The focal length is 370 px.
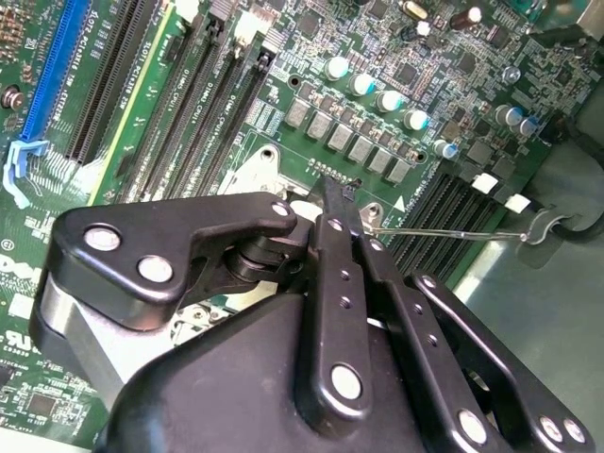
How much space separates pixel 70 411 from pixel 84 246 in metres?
0.181

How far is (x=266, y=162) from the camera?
16.1 cm

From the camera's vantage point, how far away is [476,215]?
0.181 metres

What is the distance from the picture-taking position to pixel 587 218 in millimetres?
155

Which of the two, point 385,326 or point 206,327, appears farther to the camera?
point 206,327

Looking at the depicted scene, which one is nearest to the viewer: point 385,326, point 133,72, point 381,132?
point 385,326

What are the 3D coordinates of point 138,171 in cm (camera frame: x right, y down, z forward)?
(-6.7, -2.2, 15.3)

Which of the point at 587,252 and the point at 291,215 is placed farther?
the point at 587,252

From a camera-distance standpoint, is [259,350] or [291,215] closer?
[259,350]

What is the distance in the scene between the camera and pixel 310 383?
0.059 metres

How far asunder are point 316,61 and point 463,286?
0.134 m

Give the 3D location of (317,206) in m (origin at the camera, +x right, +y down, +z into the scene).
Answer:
(0.006, -0.007, 0.140)

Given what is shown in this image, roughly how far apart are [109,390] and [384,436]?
0.047 m

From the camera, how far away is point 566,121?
0.169 metres

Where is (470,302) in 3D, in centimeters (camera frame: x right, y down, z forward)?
(8.7, 4.0, 19.1)

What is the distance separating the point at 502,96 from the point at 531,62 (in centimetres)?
1.8

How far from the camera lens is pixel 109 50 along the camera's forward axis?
133 millimetres

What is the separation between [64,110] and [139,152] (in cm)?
3.2

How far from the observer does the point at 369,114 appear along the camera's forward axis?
6.31 inches

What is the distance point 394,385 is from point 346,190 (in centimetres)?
9.5

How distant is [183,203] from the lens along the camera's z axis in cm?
9.0

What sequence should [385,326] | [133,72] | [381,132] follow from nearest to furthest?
[385,326], [133,72], [381,132]

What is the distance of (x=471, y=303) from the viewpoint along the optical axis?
19.0cm
